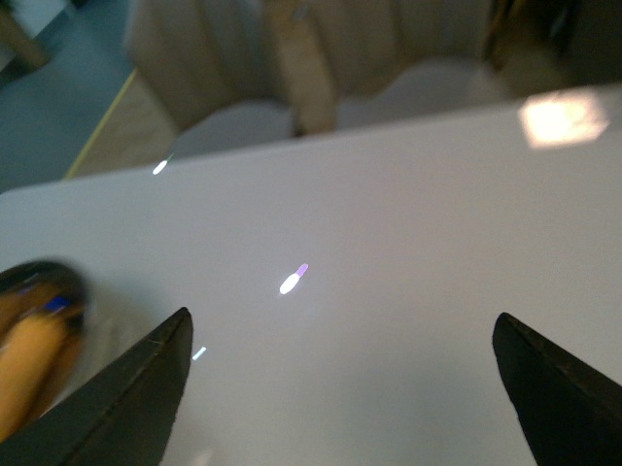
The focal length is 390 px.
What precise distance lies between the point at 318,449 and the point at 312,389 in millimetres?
57

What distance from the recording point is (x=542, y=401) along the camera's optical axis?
0.268ft

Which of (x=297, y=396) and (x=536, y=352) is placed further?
(x=297, y=396)

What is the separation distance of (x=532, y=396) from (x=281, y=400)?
0.365m

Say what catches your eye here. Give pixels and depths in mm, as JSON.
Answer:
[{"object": "corn", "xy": [24, 373], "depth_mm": 403}]

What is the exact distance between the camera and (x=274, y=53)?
1.070 m

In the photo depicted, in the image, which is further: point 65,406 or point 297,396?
point 297,396

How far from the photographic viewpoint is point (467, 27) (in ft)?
3.188

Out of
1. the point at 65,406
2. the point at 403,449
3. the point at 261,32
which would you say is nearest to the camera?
the point at 65,406

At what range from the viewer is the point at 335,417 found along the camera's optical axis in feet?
1.272

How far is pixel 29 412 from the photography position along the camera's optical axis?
40.5cm

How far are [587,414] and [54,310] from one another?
0.518 m

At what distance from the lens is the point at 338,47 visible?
1000mm

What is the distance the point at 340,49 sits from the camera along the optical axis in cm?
100.4

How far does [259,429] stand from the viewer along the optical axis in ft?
1.317

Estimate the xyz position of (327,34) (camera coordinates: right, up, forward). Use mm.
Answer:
(40, 518, 979)

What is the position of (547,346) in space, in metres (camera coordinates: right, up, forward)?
(0.052, -0.024, 0.085)
